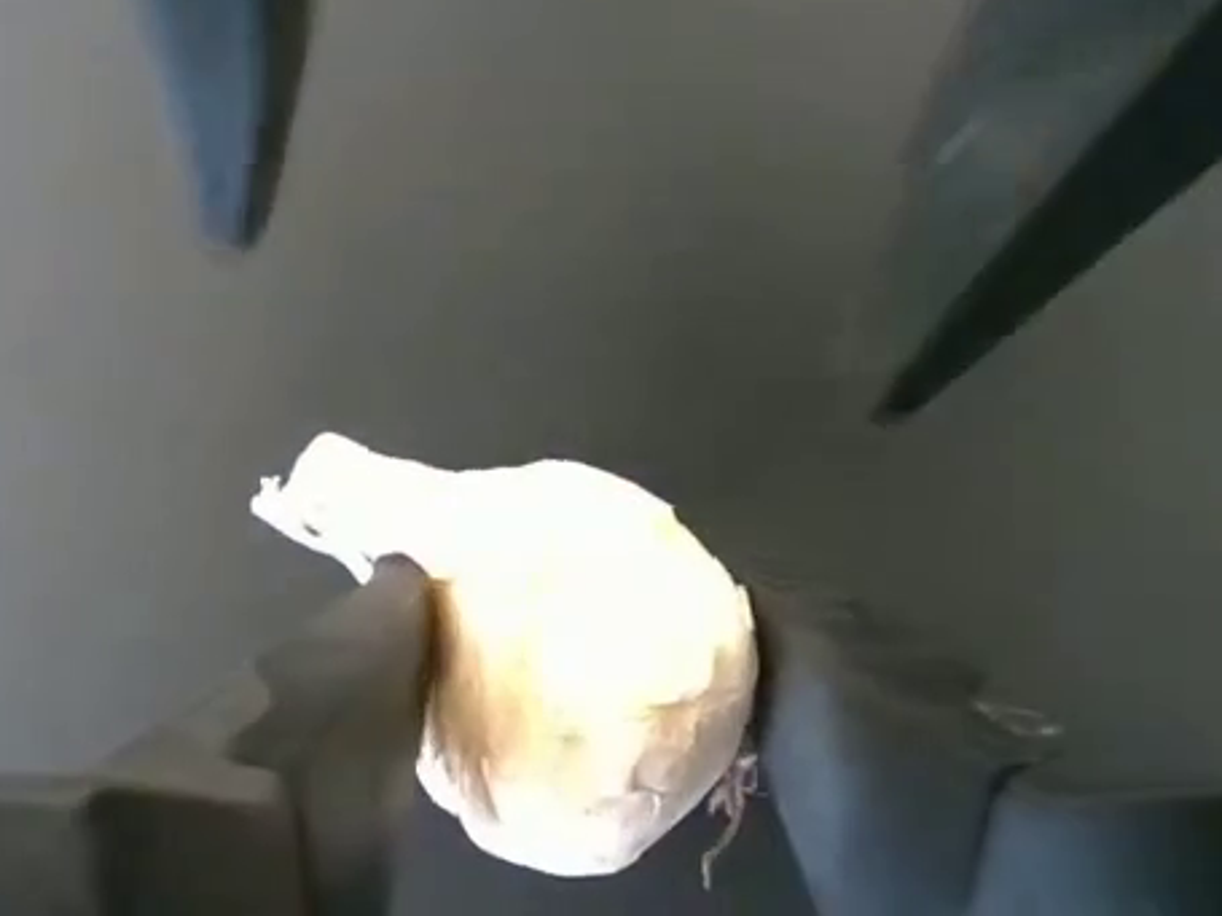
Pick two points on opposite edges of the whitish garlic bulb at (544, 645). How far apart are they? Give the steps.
True size ≈ 5.0 cm
Edge pixels: (377, 454), (689, 810)
Size in pixels = √((689 − 377)² + (810 − 454)²) = 473 px
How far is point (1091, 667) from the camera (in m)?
0.115
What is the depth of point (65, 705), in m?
0.122
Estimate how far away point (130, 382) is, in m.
0.134
